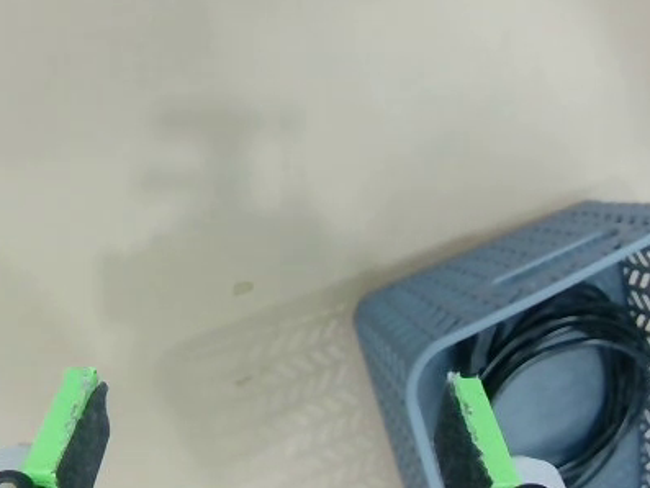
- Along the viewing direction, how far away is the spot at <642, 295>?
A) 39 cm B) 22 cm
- A)
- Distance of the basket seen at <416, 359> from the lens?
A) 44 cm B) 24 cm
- B)
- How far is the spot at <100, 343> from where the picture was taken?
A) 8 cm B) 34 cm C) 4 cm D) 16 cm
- B)
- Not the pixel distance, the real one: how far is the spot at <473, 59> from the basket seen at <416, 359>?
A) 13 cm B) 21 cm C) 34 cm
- B)
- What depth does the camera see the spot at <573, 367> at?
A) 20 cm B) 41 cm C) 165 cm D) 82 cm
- B)
